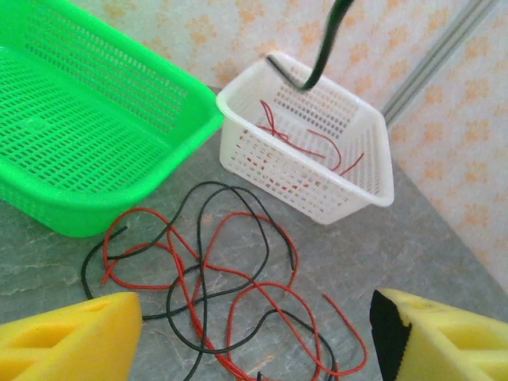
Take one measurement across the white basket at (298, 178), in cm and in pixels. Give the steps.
Physical span: about 26.2 cm
Edges: (221, 91), (393, 192)
Span in pixels = sqrt((393 - 221)^2 + (192 - 91)^2) = 199 px
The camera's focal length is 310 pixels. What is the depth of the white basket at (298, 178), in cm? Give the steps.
Depth = focal length * physical span / span in pixels = 310 * 26.2 / 199 = 40.8 cm
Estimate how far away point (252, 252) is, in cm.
38.2
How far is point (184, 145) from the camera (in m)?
0.307
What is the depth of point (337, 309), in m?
0.374
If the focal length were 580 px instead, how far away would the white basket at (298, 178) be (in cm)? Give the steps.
Depth = focal length * physical span / span in pixels = 580 * 26.2 / 199 = 76.4 cm
